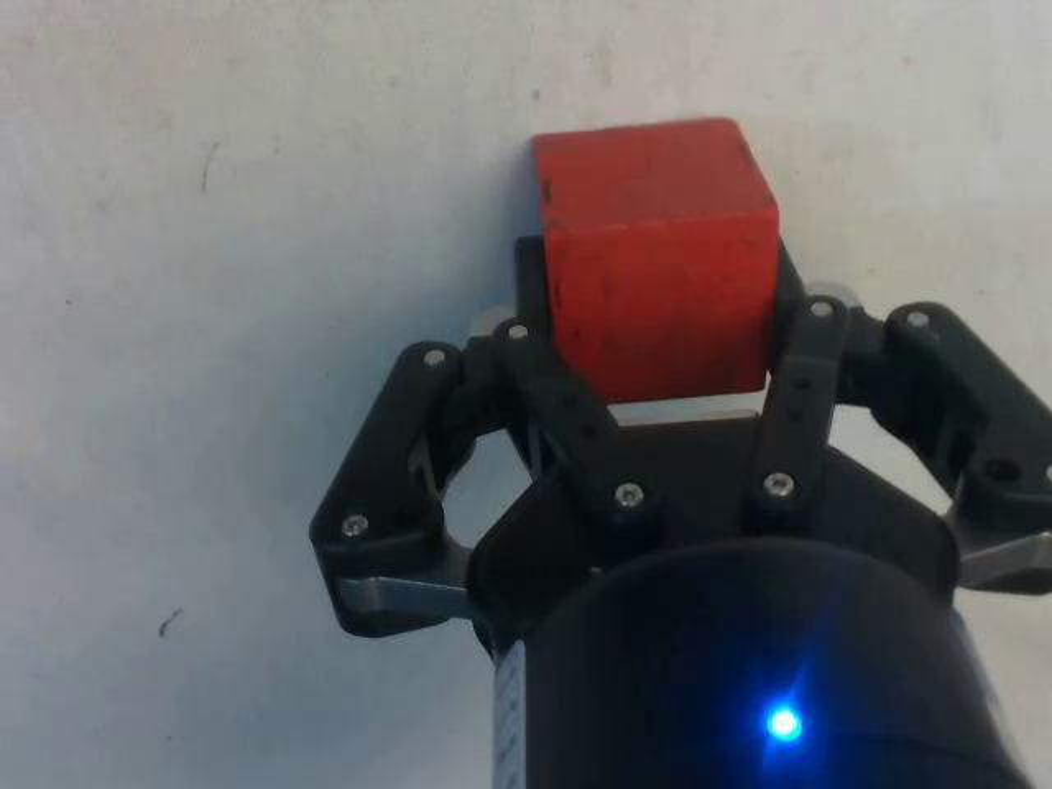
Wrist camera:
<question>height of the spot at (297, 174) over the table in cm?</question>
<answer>It's 0.0 centimetres up.</answer>
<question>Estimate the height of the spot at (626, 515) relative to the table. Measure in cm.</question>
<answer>It's 13.9 centimetres up.</answer>
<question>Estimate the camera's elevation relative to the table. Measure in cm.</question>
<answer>It's 23.3 centimetres up.</answer>
